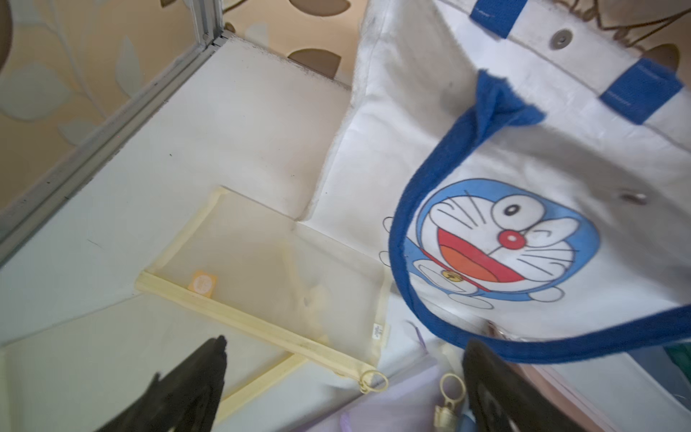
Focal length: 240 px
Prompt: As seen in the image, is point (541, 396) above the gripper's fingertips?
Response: no

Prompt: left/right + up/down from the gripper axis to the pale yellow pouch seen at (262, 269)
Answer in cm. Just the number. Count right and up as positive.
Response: -9.0, -8.3

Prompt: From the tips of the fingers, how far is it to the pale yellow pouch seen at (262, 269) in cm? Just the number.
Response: 19.4

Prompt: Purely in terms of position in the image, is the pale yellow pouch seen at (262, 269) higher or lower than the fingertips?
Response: higher

